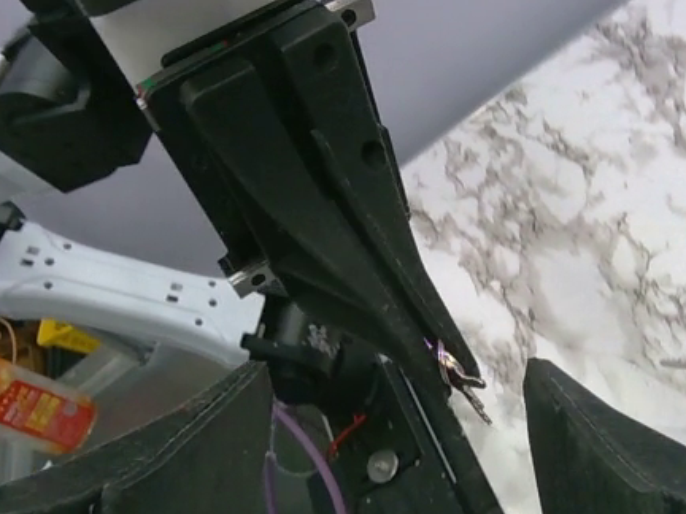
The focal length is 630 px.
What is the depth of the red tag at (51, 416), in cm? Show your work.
Real span ≈ 11.0 cm
Edge pixels: (0, 394), (87, 432)
Apparent span = √((87 - 0)² + (432 - 394)²) = 95 px
Depth = focal length · real span / apparent span = 630 · 11.0 / 95 = 72.9 cm
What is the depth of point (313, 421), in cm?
60.6
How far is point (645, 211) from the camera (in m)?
0.544
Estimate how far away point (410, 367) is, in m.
0.208
